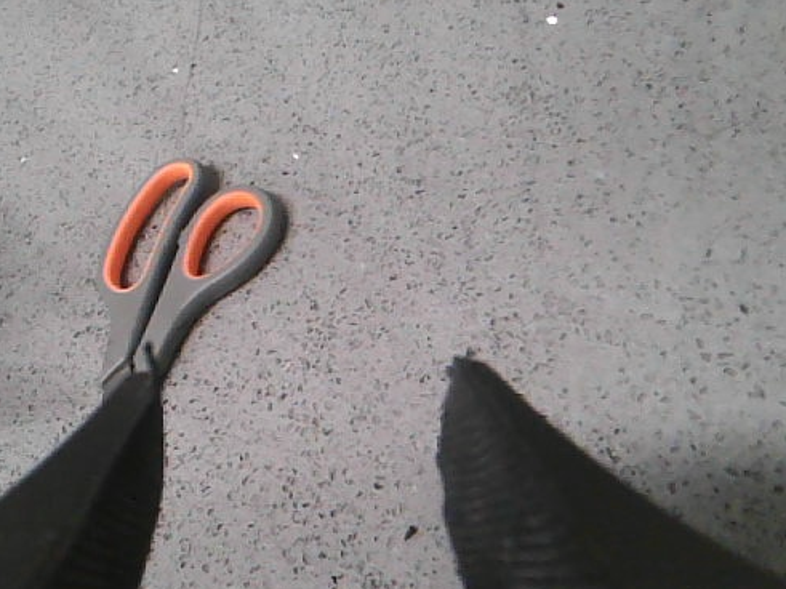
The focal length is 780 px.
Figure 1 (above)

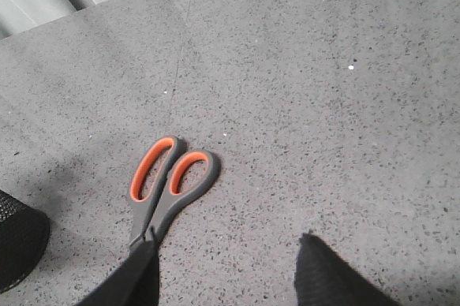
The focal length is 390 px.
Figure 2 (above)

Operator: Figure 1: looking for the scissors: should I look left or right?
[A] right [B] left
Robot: B
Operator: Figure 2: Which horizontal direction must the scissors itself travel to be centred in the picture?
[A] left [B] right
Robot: B
